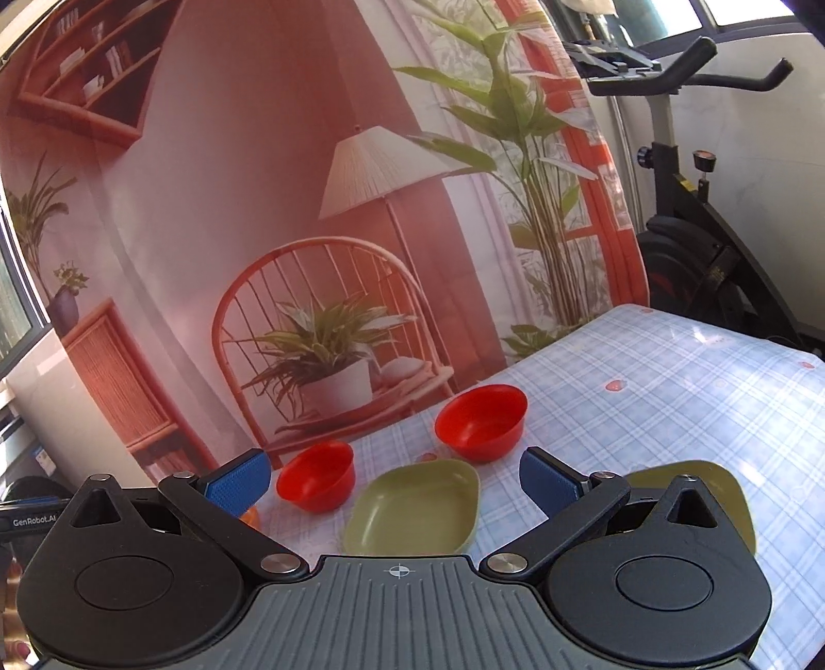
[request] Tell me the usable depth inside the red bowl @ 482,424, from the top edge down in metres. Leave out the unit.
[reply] 0.04
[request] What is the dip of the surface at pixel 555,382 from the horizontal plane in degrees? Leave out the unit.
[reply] 0
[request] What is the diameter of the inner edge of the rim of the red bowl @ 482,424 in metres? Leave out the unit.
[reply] 0.11
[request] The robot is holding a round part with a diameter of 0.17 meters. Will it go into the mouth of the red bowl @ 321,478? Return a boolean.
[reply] False
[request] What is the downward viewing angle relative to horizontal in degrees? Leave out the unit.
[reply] 20
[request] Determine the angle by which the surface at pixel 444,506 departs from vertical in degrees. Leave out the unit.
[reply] 87
